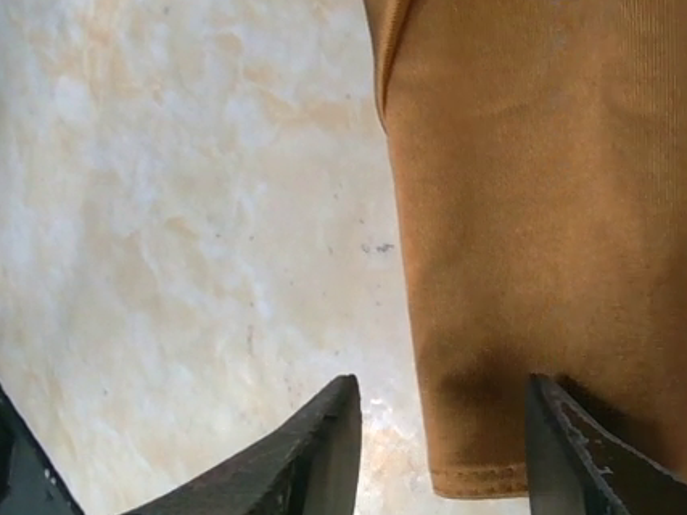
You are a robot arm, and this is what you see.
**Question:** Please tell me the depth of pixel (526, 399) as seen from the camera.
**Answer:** roughly 5.5 inches

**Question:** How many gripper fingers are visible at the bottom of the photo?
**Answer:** Two.

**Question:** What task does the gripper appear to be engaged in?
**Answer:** Possibly handling or folding fabric.

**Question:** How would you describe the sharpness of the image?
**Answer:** Somewhat soft and slightly blurred.

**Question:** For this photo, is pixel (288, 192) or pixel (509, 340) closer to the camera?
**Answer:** pixel (509, 340)

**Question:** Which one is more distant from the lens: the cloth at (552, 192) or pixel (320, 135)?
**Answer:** pixel (320, 135)

